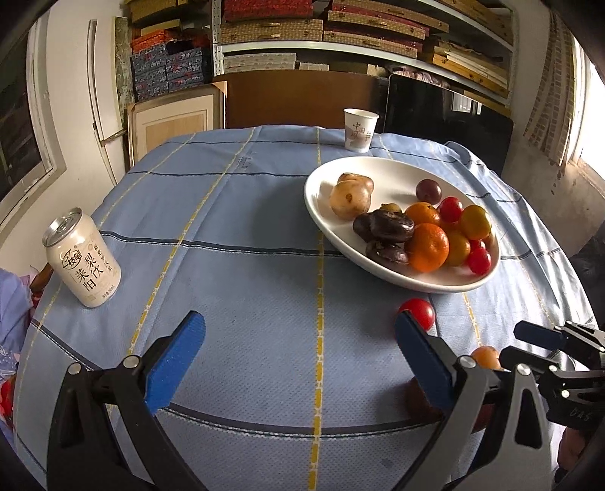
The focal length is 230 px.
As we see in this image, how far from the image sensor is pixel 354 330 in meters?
0.177

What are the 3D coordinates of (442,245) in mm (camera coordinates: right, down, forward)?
(132, -3, 185)

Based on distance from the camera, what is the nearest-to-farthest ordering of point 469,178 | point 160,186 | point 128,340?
point 128,340
point 160,186
point 469,178

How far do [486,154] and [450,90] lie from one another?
1.659 ft

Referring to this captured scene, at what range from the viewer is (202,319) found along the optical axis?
0.351 feet

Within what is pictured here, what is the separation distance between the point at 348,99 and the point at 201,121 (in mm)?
803

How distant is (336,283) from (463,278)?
0.138 m

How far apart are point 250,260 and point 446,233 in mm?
205

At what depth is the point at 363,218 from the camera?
23.0 centimetres

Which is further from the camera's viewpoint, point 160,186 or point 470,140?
point 470,140

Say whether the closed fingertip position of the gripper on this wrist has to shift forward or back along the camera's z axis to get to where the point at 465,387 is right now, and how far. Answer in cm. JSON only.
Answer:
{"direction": "back", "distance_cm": 8.1}

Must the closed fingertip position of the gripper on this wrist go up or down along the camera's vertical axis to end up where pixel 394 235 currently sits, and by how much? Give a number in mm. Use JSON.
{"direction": "up", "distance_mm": 46}

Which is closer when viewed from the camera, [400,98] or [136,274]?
[136,274]

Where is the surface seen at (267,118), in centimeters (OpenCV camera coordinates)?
(-17.3, -71.2, 111.4)

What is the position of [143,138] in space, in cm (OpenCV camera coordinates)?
(-92.8, -65.9, 104.1)

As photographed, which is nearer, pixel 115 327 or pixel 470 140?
pixel 115 327

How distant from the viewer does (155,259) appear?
0.221m

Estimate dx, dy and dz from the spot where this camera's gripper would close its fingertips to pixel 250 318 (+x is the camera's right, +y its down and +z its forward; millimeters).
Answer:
(-39, 22, 51)

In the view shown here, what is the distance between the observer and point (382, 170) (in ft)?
1.112

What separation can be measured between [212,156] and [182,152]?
0.295 ft

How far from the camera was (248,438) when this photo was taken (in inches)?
4.44

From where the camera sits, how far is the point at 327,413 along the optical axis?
129 millimetres

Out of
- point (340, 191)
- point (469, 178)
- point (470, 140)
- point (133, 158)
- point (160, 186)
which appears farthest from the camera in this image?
point (133, 158)

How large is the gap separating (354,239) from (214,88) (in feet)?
4.005

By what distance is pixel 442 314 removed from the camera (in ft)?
0.604

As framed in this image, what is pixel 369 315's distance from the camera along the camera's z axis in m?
0.186

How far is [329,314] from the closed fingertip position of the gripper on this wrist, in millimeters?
65
